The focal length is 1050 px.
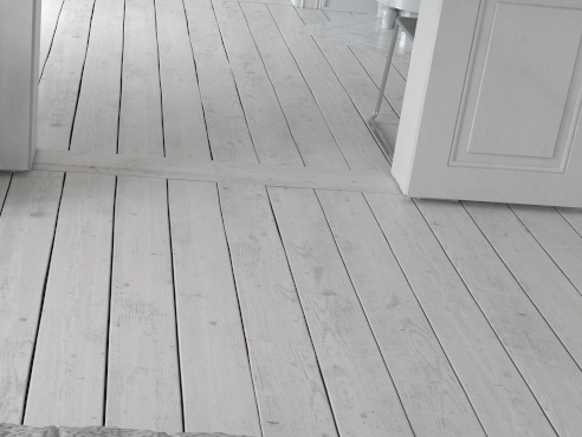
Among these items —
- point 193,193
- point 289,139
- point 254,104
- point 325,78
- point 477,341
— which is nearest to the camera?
point 477,341

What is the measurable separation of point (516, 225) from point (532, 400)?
3.70ft

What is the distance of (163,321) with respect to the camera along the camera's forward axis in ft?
8.89

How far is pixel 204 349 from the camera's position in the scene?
103 inches

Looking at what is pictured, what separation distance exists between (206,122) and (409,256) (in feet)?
4.23

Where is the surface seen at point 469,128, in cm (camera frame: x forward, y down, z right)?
(362, -31, 60)

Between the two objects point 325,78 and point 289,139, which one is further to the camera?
point 325,78

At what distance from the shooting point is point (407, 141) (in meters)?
3.75

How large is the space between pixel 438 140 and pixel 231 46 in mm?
2055

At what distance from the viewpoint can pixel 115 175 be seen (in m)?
3.58

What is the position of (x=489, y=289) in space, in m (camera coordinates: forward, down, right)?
(3.14, 0.21, 0.58)

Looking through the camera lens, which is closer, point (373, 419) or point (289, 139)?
point (373, 419)

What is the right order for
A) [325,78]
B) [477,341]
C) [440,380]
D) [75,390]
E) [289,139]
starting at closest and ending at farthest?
[75,390] < [440,380] < [477,341] < [289,139] < [325,78]

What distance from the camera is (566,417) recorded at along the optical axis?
2.55 m

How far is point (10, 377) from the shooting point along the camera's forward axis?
237 centimetres

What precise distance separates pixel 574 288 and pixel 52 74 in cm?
250

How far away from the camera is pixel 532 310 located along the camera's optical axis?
3046 mm

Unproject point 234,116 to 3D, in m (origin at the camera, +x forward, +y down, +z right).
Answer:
(4.35, -0.42, -0.23)

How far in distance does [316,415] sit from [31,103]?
1.61 m

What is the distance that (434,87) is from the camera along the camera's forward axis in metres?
3.53

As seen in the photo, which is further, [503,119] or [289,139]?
[289,139]

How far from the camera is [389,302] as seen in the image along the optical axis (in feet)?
9.76

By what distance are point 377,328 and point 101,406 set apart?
32.9 inches
